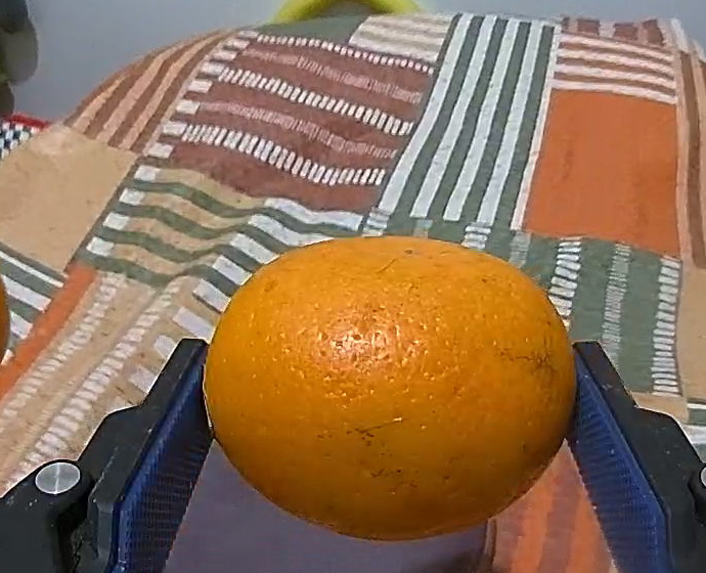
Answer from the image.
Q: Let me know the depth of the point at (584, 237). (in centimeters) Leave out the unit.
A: 40.4
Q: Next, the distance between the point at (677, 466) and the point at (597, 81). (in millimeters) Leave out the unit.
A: 519
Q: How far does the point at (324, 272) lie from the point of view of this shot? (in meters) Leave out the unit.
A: 0.103
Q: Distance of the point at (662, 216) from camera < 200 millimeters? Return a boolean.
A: False
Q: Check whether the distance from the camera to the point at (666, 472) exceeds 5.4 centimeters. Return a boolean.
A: True
